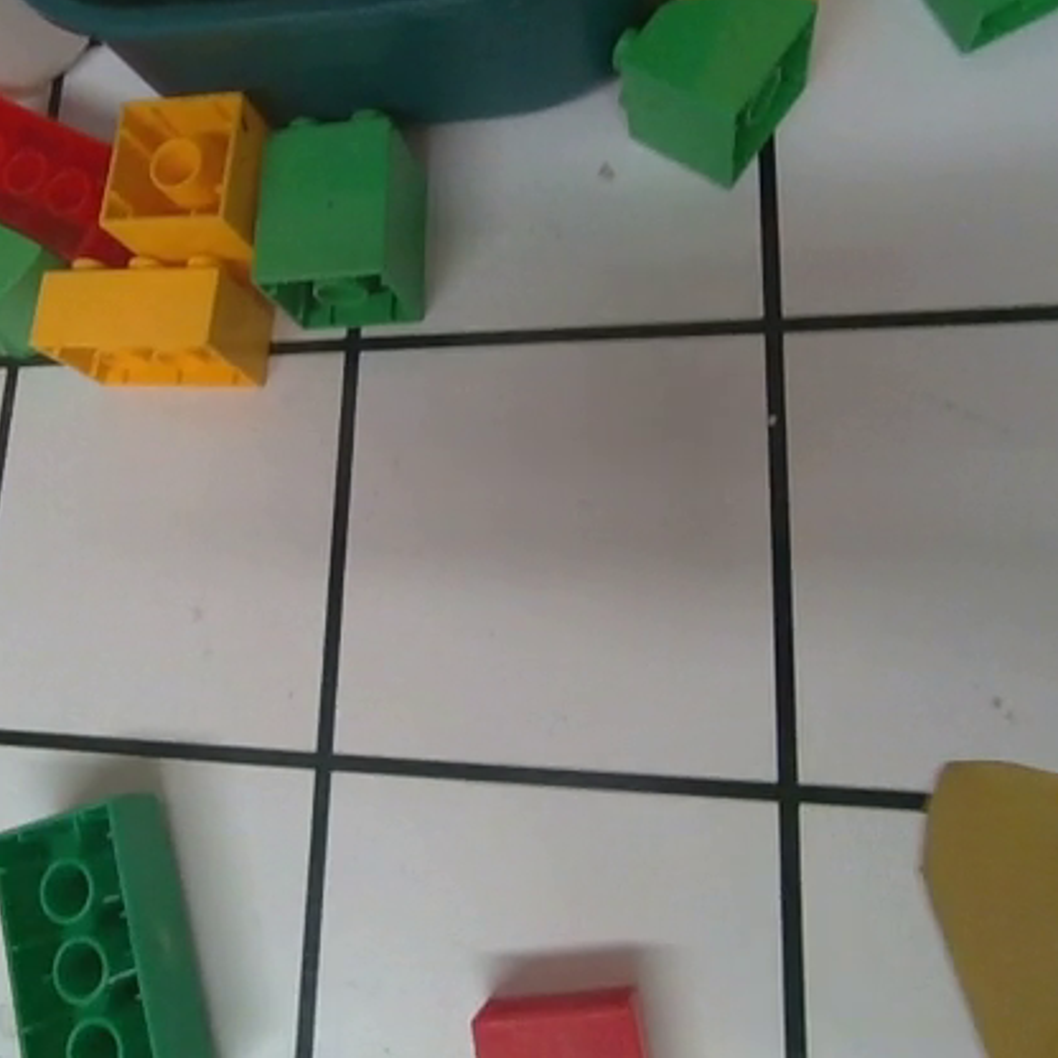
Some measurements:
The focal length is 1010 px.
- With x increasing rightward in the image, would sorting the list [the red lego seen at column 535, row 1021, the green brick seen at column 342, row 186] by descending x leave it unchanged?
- Yes.
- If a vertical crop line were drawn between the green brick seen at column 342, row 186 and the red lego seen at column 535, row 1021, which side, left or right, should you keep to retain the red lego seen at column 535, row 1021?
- Right.
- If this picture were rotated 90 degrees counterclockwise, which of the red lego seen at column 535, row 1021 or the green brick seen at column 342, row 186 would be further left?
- The green brick.
